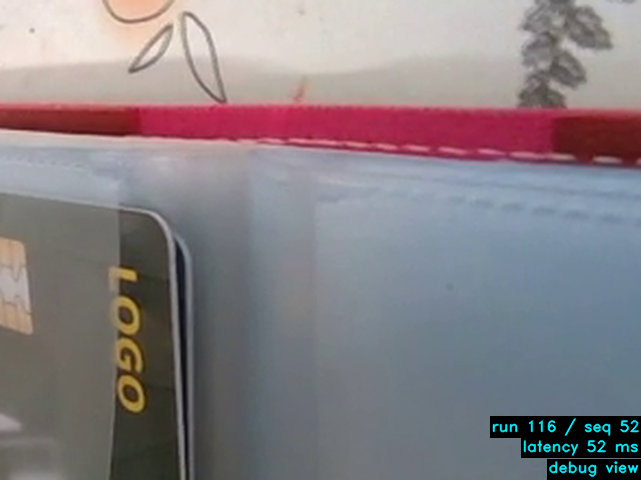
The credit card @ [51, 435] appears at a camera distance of 101 mm.
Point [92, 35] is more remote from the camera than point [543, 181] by 30 mm.
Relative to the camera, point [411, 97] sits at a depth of 78 mm.
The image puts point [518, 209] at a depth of 71 mm.
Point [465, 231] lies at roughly 73 mm from the camera.
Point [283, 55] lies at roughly 85 mm from the camera.
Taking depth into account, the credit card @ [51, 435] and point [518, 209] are 63 mm apart.
